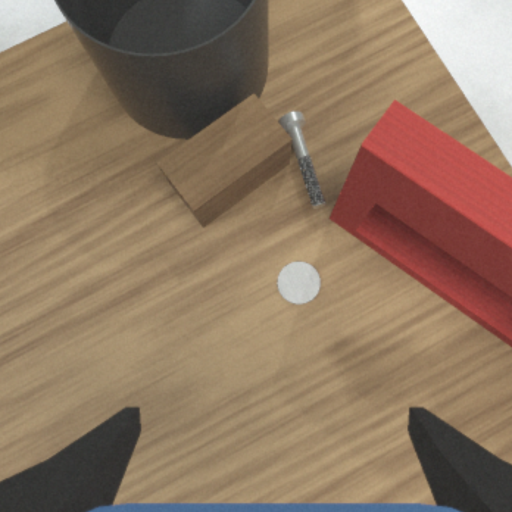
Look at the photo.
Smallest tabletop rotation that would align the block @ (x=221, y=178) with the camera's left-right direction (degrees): 37
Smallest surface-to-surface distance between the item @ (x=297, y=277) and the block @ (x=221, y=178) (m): 0.046
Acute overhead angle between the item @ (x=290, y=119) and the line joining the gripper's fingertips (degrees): 73
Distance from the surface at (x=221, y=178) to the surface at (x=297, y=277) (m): 0.069
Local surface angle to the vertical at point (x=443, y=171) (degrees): 90
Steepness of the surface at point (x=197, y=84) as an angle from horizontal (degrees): 90
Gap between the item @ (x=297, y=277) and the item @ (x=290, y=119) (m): 0.030
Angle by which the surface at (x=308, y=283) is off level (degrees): 0
